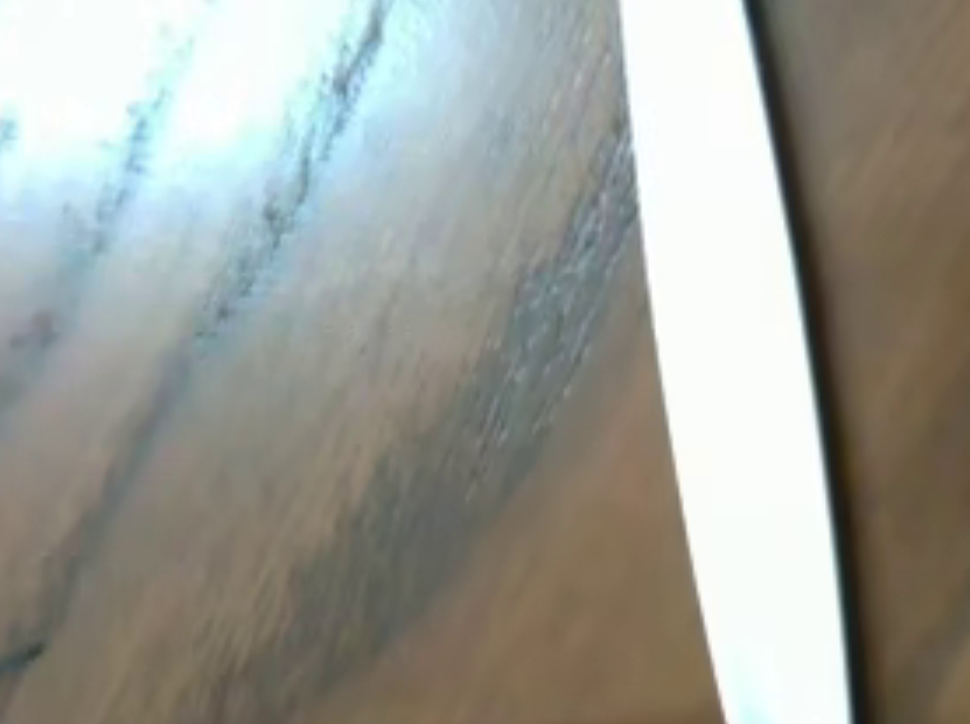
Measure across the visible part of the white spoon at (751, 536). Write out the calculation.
True size ≈ 1.1 cm
Opposite edges: (692, 546), (827, 525)
Size in pixels = √((827 - 692)² + (546 - 525)²) = 137 px
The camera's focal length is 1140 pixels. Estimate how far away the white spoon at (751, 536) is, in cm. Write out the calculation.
Distance = focal length × true size / size in pixels = 1140 × 1.1 / 137 = 9.2 cm
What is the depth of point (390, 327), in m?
0.094
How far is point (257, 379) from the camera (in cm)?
9.6
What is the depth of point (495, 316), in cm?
9.2
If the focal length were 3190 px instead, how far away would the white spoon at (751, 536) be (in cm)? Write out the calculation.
Distance = focal length × true size / size in pixels = 3190 × 1.1 / 137 = 25.6 cm
